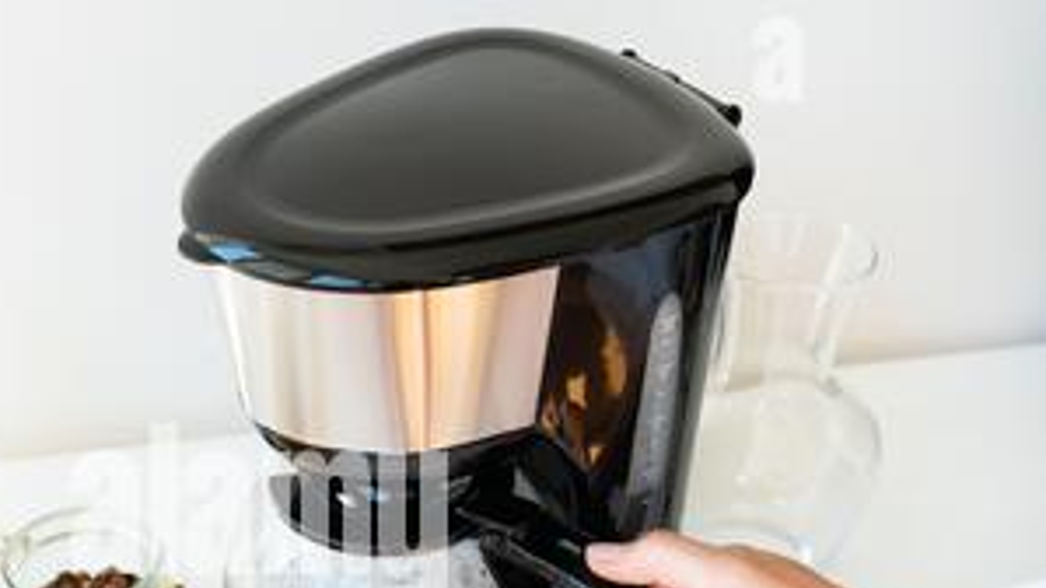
Measured from the camera, the drip coffee maker located at (456,418) is 938 millimetres away.
In camera coordinates, the glass pitcher has a depth of 1209 millimetres.
